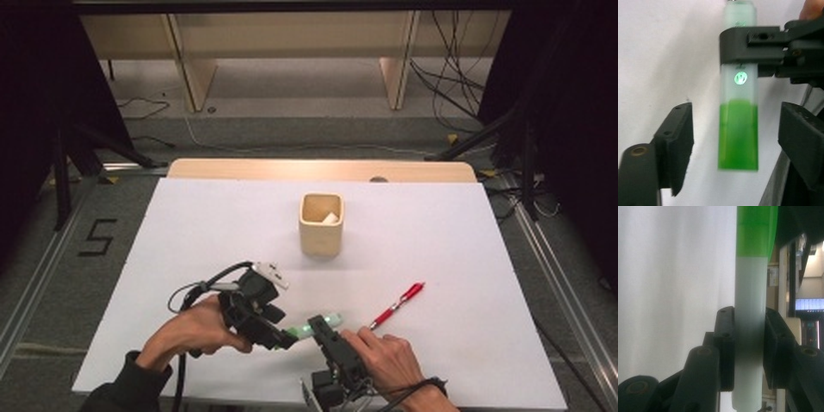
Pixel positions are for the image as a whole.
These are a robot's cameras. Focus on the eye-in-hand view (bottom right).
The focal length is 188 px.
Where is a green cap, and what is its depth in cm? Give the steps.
Location: (756, 232)
Endpoints: (737, 231), (775, 232)
Apparent span = √((775 − 737)² + (232 − 231)²) = 38 px
Actual span ≈ 1.6 cm
Distance = focal length × actual span ÷ apparent span = 188 × 1.6 ÷ 38 = 7.9 cm
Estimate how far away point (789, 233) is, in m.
0.11
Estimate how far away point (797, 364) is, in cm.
6.5
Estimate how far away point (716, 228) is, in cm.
25.9
